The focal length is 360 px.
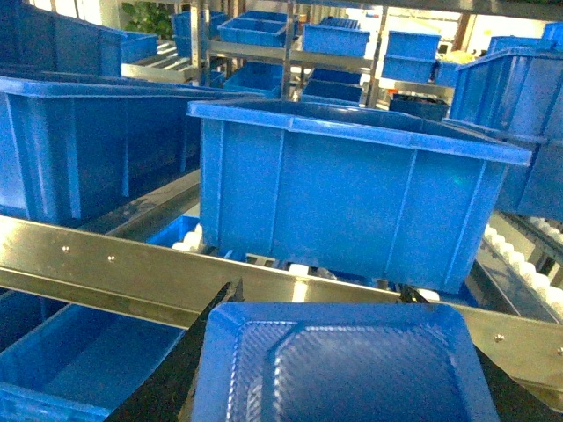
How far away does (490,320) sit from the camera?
13.38 inches

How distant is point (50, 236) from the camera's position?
38.9 centimetres

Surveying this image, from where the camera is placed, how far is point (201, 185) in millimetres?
404

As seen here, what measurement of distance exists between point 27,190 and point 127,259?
0.136 m

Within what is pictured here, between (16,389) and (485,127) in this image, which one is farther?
(485,127)

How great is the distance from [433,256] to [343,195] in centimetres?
12.1

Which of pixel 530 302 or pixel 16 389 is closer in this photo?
pixel 530 302

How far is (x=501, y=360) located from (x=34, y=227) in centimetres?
50.9

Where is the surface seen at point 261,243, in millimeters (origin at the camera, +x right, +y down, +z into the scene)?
(-32, 27, 421)

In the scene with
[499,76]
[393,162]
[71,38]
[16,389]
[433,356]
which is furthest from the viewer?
[71,38]

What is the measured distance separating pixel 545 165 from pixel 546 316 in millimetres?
534

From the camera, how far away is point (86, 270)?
0.398m

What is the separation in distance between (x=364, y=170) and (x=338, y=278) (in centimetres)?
13.2

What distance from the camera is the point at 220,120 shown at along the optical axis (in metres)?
0.370

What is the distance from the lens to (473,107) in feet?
2.931

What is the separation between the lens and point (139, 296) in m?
0.398

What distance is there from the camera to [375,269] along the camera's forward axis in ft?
1.337

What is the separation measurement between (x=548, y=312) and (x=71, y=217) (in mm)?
528

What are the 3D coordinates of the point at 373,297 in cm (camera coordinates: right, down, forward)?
(8.4, 7.7, 35.1)

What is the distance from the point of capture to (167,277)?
1.252 feet

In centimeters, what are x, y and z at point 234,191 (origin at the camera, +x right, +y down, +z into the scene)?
(-6.1, -3.3, 40.3)

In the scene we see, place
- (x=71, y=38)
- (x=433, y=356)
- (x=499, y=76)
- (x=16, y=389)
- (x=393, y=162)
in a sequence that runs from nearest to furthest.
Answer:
(x=433, y=356) → (x=393, y=162) → (x=16, y=389) → (x=499, y=76) → (x=71, y=38)

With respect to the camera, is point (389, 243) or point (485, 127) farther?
point (485, 127)
